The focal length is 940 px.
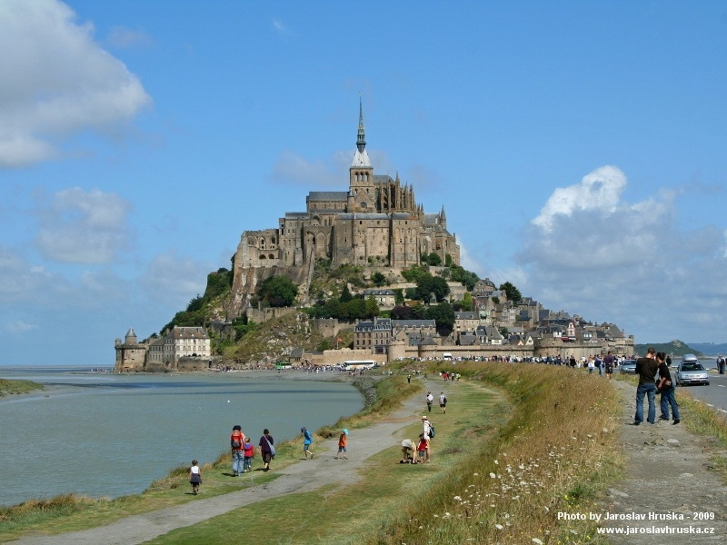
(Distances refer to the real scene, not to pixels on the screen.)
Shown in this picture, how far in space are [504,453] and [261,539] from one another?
13.8ft

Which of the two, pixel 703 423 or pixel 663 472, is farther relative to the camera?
pixel 703 423

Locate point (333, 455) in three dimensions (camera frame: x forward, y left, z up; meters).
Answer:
(24.64, 0.77, -4.79)

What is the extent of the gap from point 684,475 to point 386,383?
5931cm

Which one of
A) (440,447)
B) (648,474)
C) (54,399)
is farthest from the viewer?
(54,399)

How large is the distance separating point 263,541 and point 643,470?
5.76 metres

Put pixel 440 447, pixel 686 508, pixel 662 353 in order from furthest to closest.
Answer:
1. pixel 440 447
2. pixel 662 353
3. pixel 686 508

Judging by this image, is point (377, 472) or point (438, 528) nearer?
point (438, 528)

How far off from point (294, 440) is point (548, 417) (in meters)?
9.93

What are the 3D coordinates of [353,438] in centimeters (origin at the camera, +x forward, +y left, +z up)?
(2881, 32, -507)

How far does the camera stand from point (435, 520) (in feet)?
35.6

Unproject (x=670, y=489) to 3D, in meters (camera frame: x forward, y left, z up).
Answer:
(11.25, -3.66, -2.59)

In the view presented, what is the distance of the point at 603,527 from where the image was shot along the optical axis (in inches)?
372

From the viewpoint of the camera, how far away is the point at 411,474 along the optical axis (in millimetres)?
20359

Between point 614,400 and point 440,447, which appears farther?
point 440,447

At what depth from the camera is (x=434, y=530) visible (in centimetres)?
1020

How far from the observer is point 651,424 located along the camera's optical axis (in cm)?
1727

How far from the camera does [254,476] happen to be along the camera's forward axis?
21141mm

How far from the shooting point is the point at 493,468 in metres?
14.3

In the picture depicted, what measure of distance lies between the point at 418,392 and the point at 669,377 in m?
34.9

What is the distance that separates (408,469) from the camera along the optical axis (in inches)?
834

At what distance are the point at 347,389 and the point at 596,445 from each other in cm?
6646

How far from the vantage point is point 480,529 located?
31.4 feet
